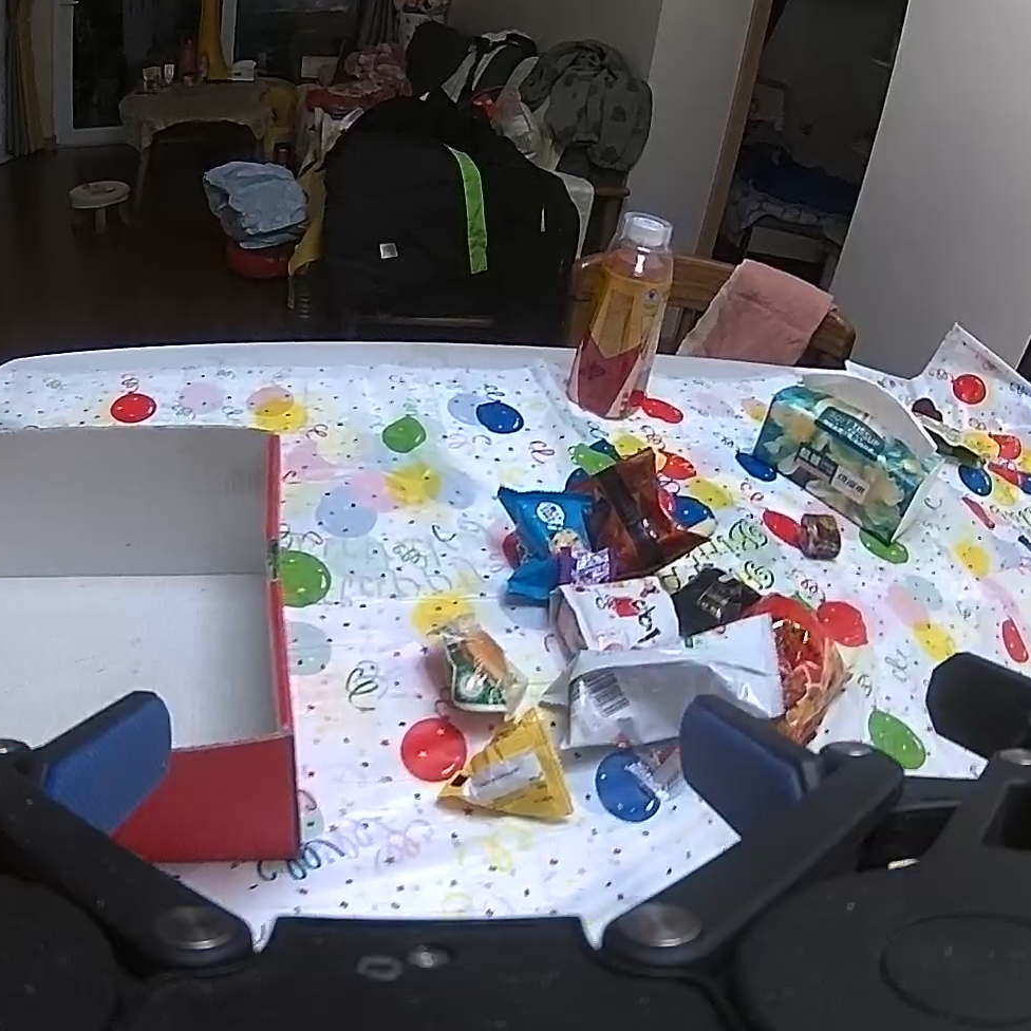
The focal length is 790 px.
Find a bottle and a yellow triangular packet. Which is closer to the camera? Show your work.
Bottle: at (621, 315), depth ≈ 65.1 cm
Yellow triangular packet: at (512, 757), depth ≈ 36.9 cm
Comparison: 36.9 < 65.1
Closer: yellow triangular packet
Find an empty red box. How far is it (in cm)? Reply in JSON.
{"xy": [24, 632], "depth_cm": 43.0}
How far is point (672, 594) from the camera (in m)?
0.51
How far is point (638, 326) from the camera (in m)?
0.65
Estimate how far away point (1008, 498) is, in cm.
68.4
